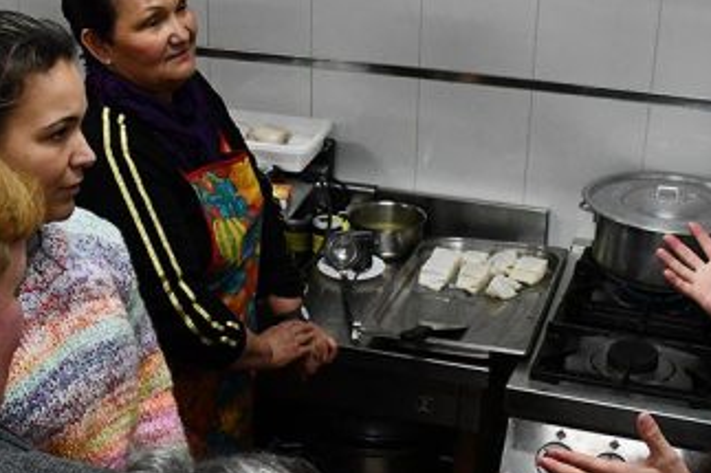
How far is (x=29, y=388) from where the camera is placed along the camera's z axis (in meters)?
1.30

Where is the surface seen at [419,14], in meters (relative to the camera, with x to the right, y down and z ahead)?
(0.14, -0.49, 2.62)

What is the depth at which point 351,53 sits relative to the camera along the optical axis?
2.69 m

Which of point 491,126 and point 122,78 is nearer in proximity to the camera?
point 122,78

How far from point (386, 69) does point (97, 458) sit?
1.52 m

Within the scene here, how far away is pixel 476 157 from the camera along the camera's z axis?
270cm

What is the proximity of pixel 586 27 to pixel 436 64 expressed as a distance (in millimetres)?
335

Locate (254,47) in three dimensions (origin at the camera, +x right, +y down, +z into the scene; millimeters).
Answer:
(-237, -439, 2756)

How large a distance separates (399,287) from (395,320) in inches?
6.4

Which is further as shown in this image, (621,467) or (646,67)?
(646,67)

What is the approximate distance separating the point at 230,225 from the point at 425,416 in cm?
59

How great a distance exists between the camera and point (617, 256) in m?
2.34

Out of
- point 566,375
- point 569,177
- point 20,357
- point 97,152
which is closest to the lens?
point 20,357

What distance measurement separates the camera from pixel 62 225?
4.74ft

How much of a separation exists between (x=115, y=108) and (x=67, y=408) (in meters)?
0.69

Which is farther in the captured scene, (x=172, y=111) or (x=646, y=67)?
(x=646, y=67)

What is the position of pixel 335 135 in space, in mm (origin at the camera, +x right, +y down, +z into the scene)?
(-47, -237, 2780)

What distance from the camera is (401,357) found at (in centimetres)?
223

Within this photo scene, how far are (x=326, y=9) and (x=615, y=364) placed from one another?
1056mm

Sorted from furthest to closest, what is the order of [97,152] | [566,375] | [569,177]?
1. [569,177]
2. [566,375]
3. [97,152]

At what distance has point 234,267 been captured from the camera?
6.77ft

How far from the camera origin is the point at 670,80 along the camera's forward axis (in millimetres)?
2507

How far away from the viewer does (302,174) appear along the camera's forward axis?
8.80 feet
